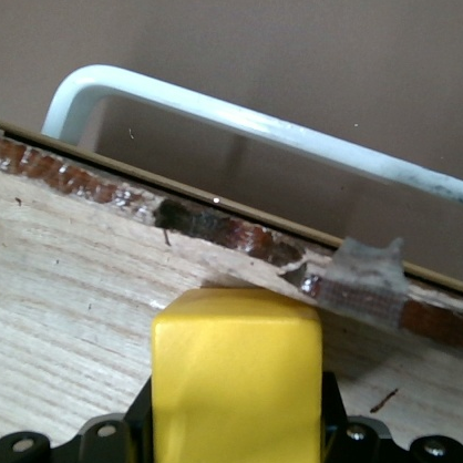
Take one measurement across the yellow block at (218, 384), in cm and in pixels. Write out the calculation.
Physical size: about 4.9 cm
Edge pixels: (153, 384), (320, 384)
Apparent size = 320 - 153 = 167 px
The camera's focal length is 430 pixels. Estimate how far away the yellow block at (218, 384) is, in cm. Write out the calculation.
Distance from the camera = focal length * physical size / apparent size = 430 * 4.9 / 167 = 12.6 cm
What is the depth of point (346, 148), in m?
0.14
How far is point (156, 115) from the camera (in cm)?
29.0
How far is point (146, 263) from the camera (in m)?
0.18
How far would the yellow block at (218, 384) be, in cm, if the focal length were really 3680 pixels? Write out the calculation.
Distance from the camera = focal length * physical size / apparent size = 3680 * 4.9 / 167 = 108.0 cm
